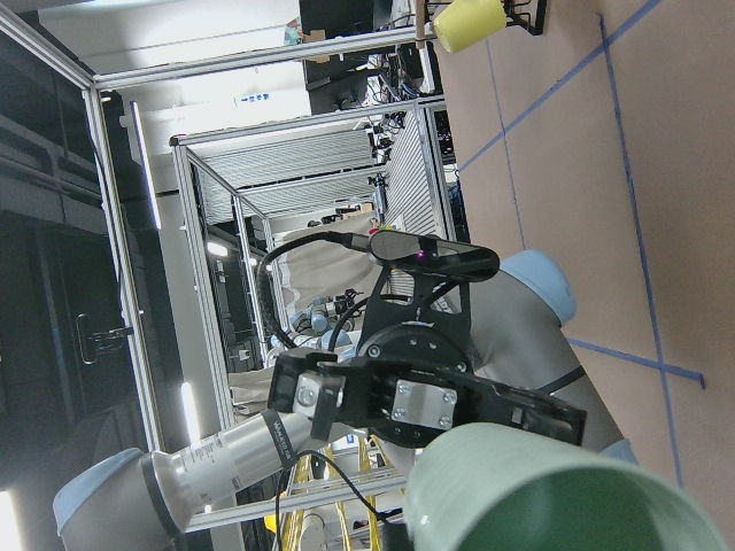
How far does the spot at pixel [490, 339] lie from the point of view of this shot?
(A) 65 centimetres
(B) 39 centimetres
(B)
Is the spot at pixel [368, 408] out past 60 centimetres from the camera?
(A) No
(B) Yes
(A)
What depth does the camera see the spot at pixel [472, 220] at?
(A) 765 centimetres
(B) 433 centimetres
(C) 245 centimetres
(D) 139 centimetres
(D)
